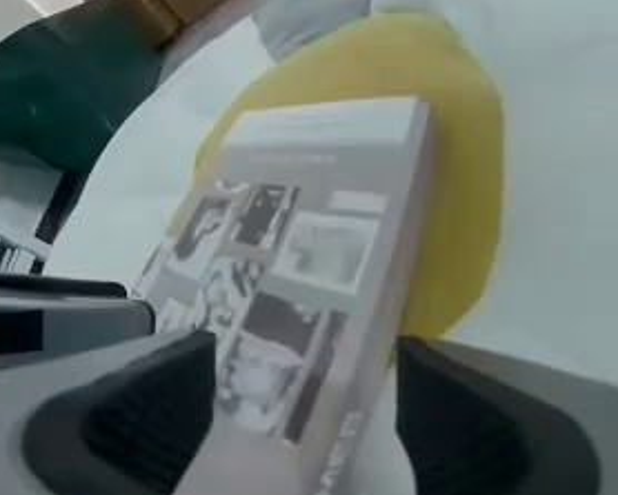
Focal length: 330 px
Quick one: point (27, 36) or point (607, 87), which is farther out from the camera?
point (27, 36)
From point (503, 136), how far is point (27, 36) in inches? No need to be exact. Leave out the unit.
54
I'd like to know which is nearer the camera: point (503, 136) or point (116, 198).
point (503, 136)
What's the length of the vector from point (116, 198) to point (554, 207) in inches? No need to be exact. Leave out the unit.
21
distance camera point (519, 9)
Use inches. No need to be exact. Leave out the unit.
7
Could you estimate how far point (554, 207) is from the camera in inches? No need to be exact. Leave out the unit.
7
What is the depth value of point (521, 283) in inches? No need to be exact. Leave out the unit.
7
